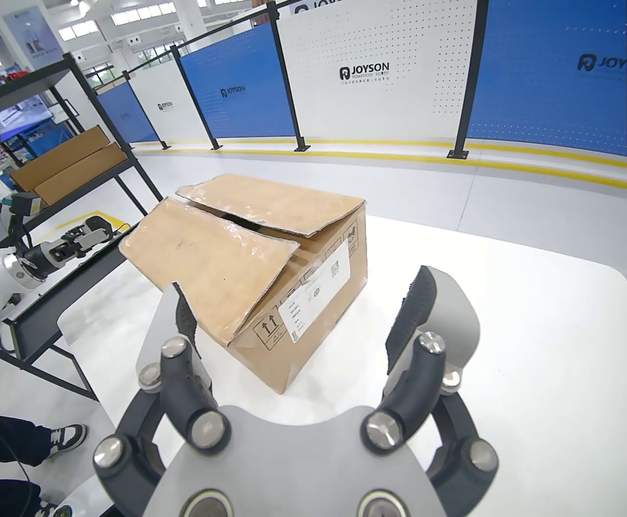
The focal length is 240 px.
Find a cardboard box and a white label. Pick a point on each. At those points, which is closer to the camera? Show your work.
Cardboard box: pixel (268, 264), depth ~ 24.1 cm
White label: pixel (305, 304), depth ~ 28.3 cm
Compare the depths: 24.1 < 28.3
Closer to the camera: cardboard box
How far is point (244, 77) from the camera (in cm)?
235.5
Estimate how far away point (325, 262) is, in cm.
28.5
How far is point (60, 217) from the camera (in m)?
2.232
